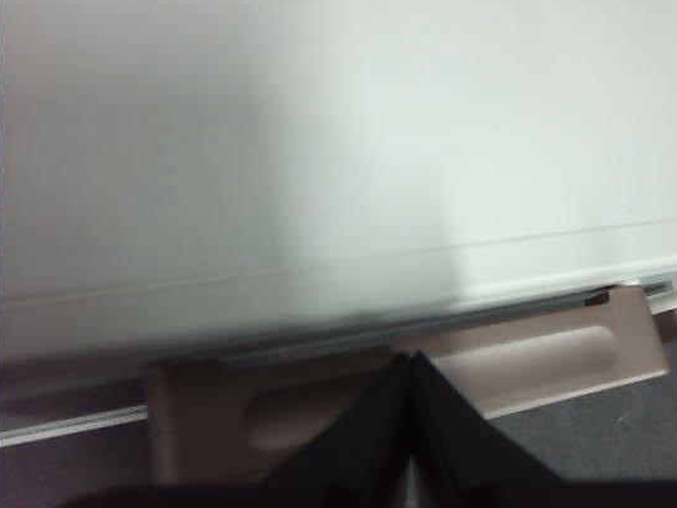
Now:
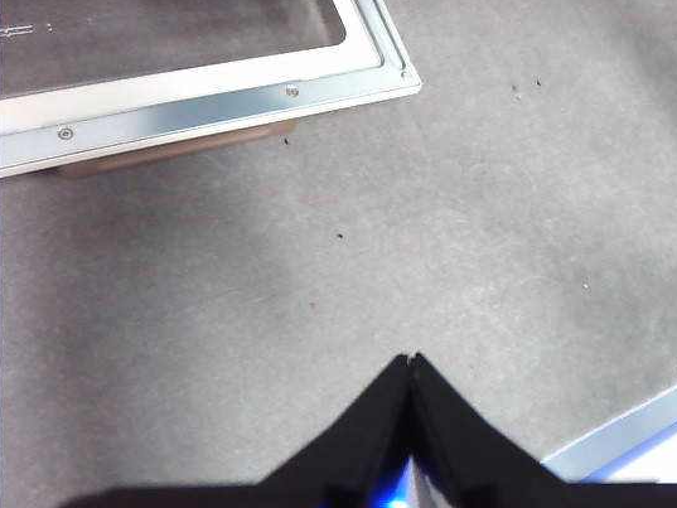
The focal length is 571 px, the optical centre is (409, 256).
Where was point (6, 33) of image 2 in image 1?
hidden
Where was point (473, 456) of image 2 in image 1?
on the gripper
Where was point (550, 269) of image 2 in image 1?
out of view
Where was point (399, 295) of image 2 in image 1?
out of view
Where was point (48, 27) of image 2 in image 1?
hidden
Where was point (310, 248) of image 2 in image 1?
out of view
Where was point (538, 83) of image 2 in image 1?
out of view
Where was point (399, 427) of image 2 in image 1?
on the gripper
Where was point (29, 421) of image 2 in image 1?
out of view
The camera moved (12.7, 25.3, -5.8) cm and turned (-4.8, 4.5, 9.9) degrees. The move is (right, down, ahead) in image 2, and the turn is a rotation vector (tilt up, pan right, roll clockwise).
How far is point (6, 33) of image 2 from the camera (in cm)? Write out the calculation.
Same point in image 1: hidden, so can't triangulate
Estimated depth: about 34.5 cm
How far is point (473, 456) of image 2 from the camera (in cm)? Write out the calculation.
Same point in image 1: it moves with the camera, so can't triangulate
Estimated depth: about 8.5 cm
